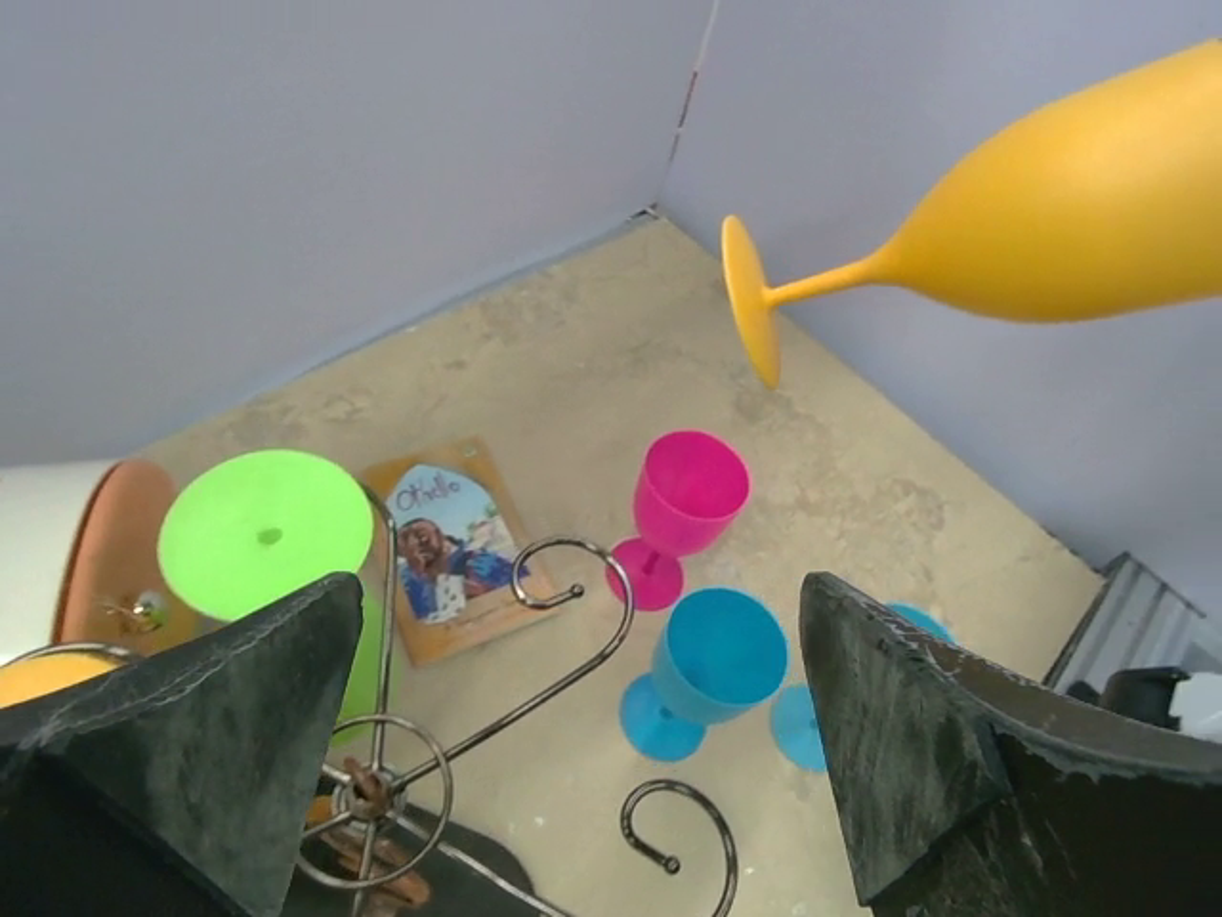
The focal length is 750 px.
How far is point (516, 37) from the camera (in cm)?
68.1
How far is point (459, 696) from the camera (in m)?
0.593
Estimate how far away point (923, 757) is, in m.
0.090
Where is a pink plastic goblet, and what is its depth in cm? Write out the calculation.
Location: (694, 486)
Edges: (636, 492), (709, 545)
Apparent span = sqrt((709 - 636)^2 + (545 - 492)^2) = 90 px
True span ≈ 6.8 cm
Distance = focal length * true span / apparent span = 750 * 6.8 / 90 = 56.7 cm
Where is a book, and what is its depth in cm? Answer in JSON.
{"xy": [461, 535], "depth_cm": 66.6}
